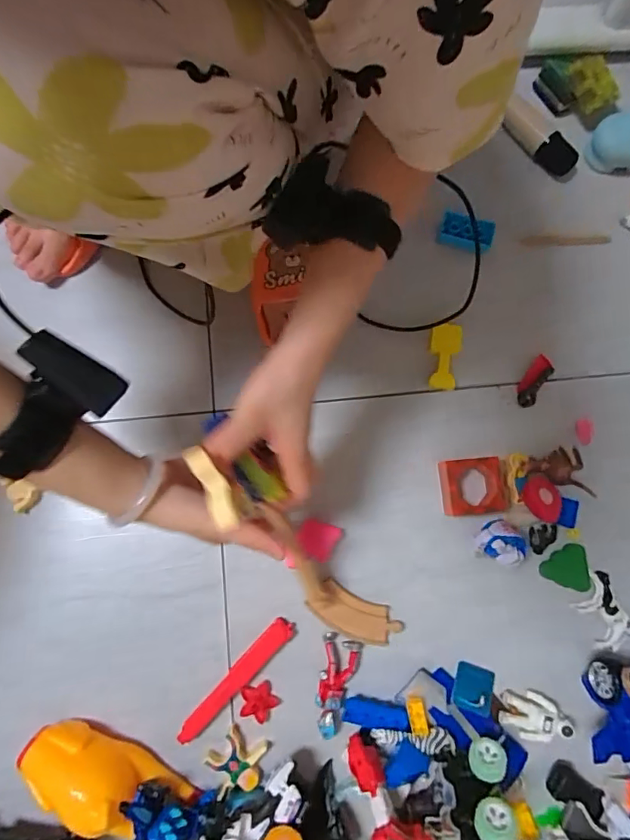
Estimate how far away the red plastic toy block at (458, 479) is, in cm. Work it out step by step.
Opposite edges: (440, 486), (506, 486)
True size ≈ 7.3 cm
Size in pixels = 506 − 440 = 66 px
Focal length ≈ 480 px
Distance from the camera = focal length × true size / size in pixels = 480 × 7.3 / 66 = 53.1 cm
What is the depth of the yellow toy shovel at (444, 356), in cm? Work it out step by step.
Opposite edges: (446, 323), (444, 390)
True size ≈ 7.9 cm
Size in pixels = √((446 − 444)² + (390 − 323)²) = 67 px
Distance from the camera = focal length × true size / size in pixels = 480 × 7.9 / 67 = 56.6 cm
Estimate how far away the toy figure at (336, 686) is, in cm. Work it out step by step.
Opposite edges: (343, 641), (330, 738)
True size ≈ 10.2 cm
Size in pixels = √((343 − 330)² + (738 − 641)²) = 98 px
Distance from the camera = focal length × true size / size in pixels = 480 × 10.2 / 98 = 50.0 cm
